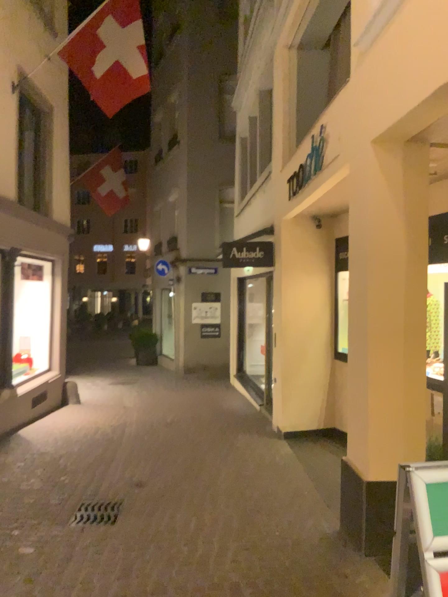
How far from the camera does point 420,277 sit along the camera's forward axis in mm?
3264

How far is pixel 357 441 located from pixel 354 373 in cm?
47

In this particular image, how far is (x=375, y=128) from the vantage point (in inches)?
119

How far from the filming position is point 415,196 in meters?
3.26

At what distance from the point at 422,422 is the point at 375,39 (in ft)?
8.15

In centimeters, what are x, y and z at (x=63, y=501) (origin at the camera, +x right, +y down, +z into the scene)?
(-139, 182, 436)

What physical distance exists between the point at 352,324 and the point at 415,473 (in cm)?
220

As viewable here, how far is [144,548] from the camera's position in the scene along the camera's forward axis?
3418mm

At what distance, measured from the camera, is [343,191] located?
405 cm

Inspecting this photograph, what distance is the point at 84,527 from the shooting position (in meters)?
3.81

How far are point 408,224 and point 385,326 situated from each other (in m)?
0.69

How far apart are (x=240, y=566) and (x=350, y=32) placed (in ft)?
12.3

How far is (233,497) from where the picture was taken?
436 centimetres

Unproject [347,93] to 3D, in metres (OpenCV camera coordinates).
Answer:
(0.93, -1.48, 3.73)

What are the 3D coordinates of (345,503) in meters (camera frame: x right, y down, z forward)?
(0.88, 1.52, 3.60)

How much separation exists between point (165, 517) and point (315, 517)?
1.16 metres

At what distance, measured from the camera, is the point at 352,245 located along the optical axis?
3.33 m

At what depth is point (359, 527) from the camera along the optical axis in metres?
3.41
